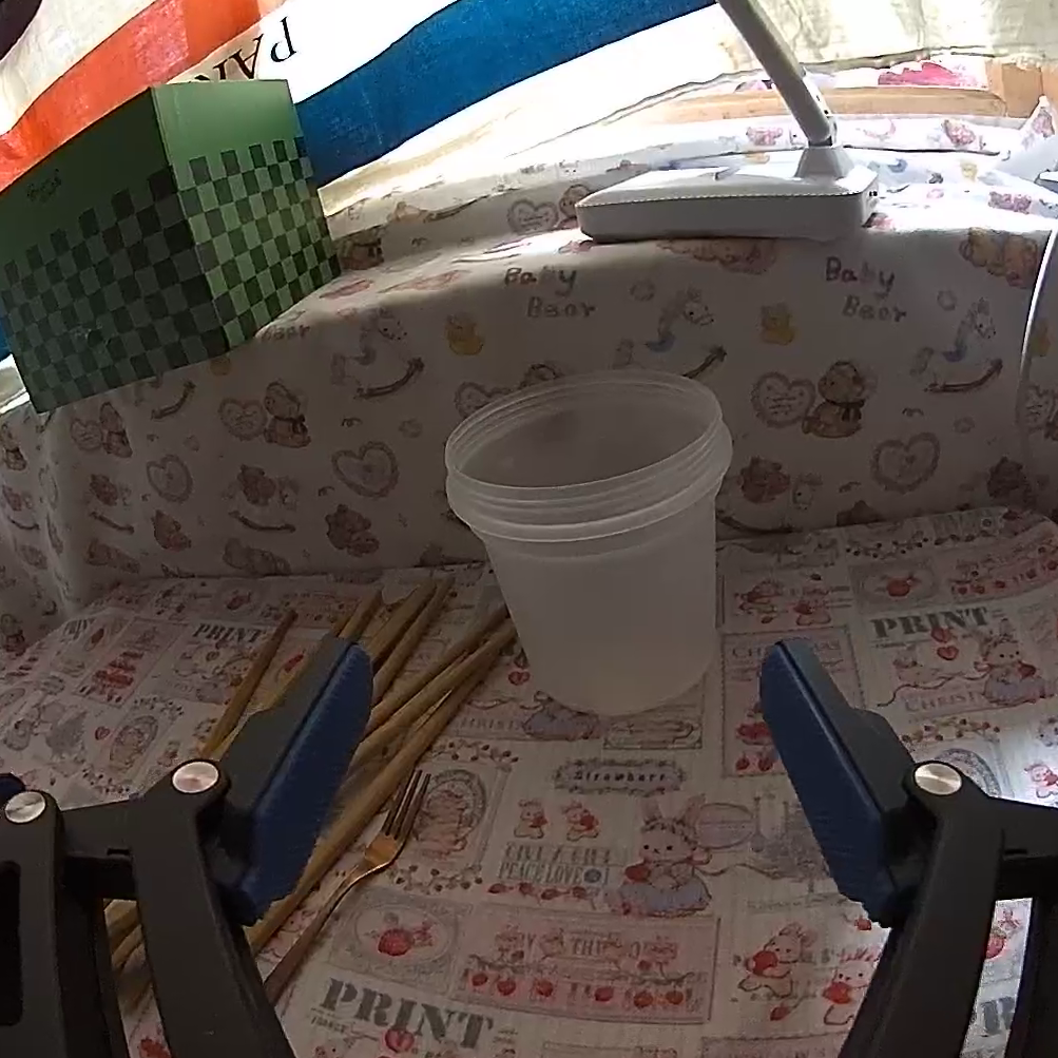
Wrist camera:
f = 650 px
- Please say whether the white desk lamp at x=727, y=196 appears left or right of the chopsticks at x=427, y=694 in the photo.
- right
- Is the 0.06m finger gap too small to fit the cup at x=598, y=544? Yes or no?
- yes
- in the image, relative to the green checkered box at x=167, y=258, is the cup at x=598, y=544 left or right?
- right
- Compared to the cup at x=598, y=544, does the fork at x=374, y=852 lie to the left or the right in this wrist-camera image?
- left
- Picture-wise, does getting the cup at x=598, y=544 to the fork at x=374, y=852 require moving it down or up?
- down
